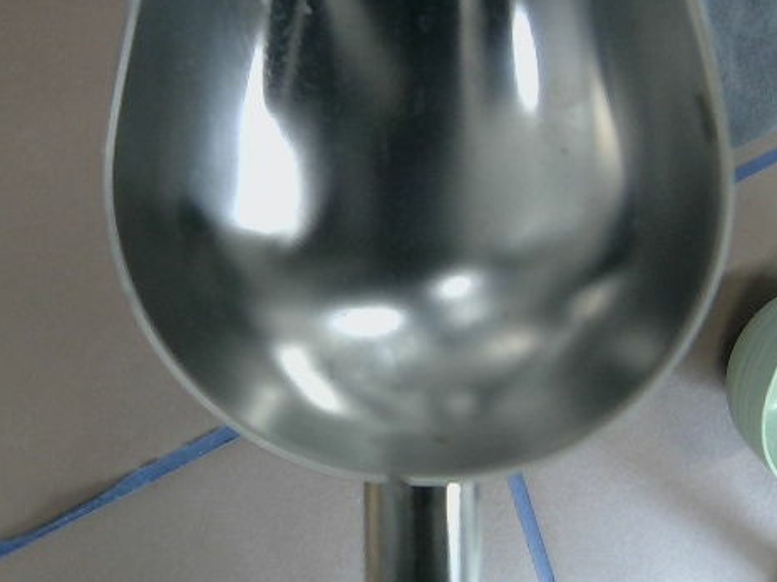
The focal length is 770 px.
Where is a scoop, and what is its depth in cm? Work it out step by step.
Pixel: (419, 161)
Opposite edges: (114, 235), (724, 235)
Span in the image = 724 - 114 = 610 px
True span ~ 8.8 cm
Depth = focal length * true span / span in the image = 770 * 8.8 / 610 = 11.1 cm
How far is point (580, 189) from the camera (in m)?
0.11
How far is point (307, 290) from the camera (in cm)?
11.2
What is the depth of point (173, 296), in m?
0.11
